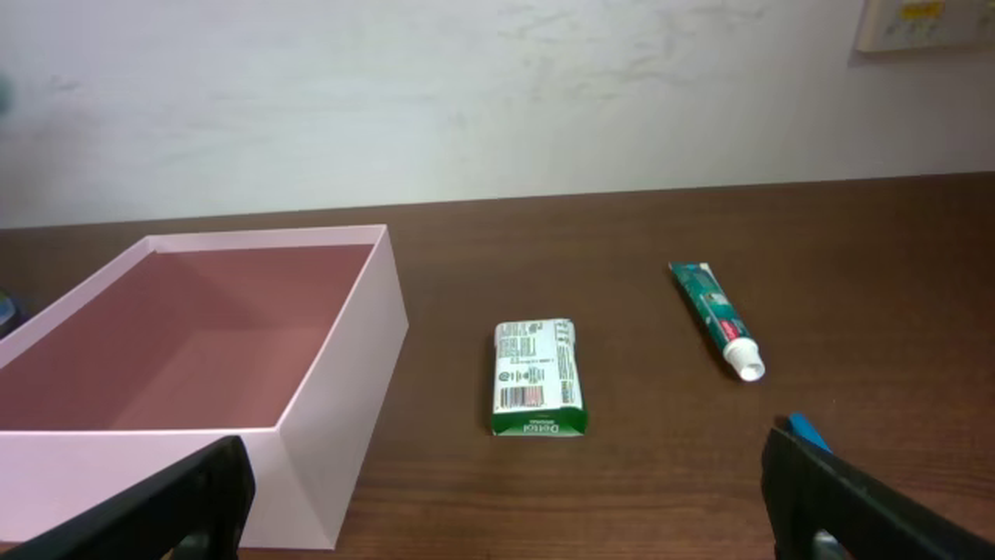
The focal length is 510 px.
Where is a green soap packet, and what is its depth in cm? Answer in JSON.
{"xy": [537, 409], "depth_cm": 29.1}
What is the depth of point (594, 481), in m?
0.279
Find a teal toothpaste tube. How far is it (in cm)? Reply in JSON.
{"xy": [692, 273], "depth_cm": 42.0}
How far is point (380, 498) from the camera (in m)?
0.280
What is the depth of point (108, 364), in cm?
34.8
